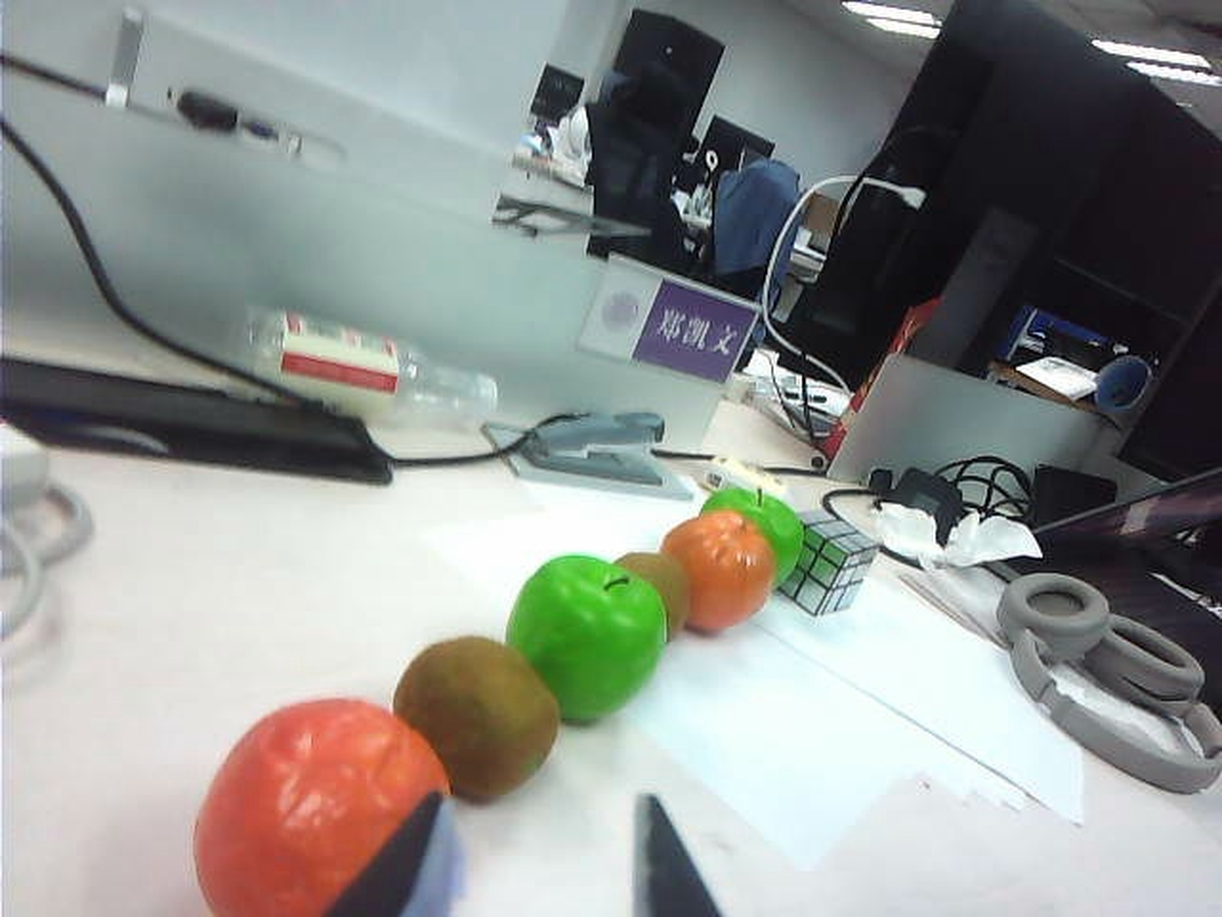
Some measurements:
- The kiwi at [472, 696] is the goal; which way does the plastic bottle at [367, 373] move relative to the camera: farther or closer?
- closer
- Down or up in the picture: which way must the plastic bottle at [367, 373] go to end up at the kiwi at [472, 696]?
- down
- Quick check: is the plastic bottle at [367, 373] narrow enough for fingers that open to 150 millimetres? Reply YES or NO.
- YES
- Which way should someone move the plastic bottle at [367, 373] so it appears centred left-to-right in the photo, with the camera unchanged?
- right
